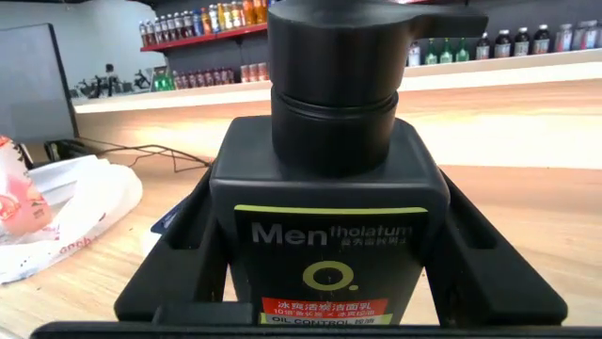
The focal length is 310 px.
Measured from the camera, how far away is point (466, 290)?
0.08 metres

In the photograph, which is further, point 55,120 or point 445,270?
point 55,120

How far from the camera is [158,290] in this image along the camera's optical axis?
0.227ft

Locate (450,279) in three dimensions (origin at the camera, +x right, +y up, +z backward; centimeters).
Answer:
(4.2, -3.0, -8.5)

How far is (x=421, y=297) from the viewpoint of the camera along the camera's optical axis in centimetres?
31.1

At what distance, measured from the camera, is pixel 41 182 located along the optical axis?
579 millimetres

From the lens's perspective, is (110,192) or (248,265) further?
(110,192)

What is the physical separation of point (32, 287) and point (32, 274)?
30 mm

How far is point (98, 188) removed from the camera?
53.3 cm

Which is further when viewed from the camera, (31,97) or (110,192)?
(31,97)

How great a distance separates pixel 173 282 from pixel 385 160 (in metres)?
0.06

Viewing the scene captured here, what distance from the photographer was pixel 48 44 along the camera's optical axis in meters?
0.72

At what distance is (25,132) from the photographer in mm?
765

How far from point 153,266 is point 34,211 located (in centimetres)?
62.4

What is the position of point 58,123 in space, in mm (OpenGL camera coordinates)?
(-591, 111, -752)

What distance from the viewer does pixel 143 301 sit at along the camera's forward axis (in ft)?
0.22

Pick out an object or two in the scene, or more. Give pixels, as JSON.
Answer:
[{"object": "bottle", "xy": [324, 217]}]

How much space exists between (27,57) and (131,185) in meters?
0.48
